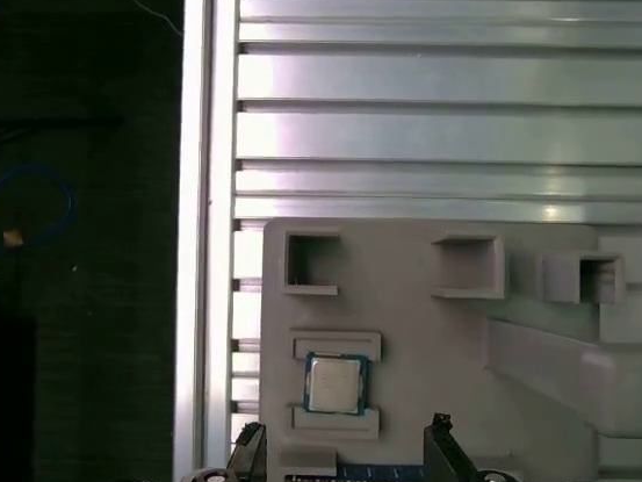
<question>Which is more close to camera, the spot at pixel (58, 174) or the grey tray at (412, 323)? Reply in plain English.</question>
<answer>From the camera's viewpoint, the closer of the spot at pixel (58, 174) and the grey tray at (412, 323) is the grey tray at (412, 323).</answer>
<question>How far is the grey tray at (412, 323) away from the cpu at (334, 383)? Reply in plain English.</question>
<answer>The estimated distance from the cpu at (334, 383) to the grey tray at (412, 323) is 6.3 centimeters.</answer>
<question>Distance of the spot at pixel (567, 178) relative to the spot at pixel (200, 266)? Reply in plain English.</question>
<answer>Taking depth into account, the spot at pixel (200, 266) and the spot at pixel (567, 178) are 25.3 centimeters apart.</answer>
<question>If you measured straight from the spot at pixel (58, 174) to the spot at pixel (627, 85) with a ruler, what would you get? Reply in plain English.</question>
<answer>From the spot at pixel (58, 174) to the spot at pixel (627, 85) it is 126.0 centimeters.</answer>
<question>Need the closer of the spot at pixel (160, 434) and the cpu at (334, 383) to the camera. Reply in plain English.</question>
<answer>Checking the spot at pixel (160, 434) against the cpu at (334, 383), the one with less depth is the cpu at (334, 383).</answer>
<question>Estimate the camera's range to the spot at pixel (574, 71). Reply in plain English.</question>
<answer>The spot at pixel (574, 71) sits 31.5 centimeters from the camera.</answer>
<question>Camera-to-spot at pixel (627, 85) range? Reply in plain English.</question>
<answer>In camera coordinates, the spot at pixel (627, 85) has a depth of 31.4 centimeters.</answer>
